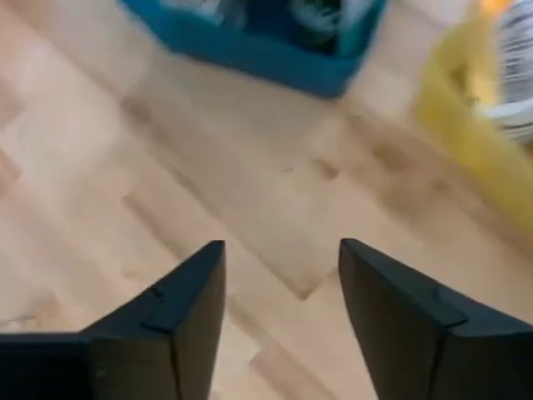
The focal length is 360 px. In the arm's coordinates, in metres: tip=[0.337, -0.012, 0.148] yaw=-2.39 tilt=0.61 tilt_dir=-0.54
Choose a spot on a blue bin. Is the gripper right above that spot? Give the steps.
Blue bin: at (253, 50)
Going straight down, the gripper lands at: (313, 271)
Gap right in the picture ≈ -0.034 m
Gap up in the picture ≈ 0.147 m
Picture right, in the arm's axes = (cos(yaw), sin(yaw)) = (cos(-2.39), sin(-2.39)) = (-0.731, -0.683)
Picture up, in the arm's axes = (-sin(yaw), cos(yaw)) = (0.683, -0.731)
Move = gap right * picture right + gap up * picture up = -0.034 * (-0.731, -0.683) + 0.147 * (0.683, -0.731) = (0.125, -0.084) m
New position = tip + move = (0.337, -0.012) + (0.125, -0.084) = (0.462, -0.096) m
Distance to move = sqrt(0.125^2 + (-0.084)^2) = 0.151 m
Lined up (within 0.02 m)? 0.151 >= 0.02, so no
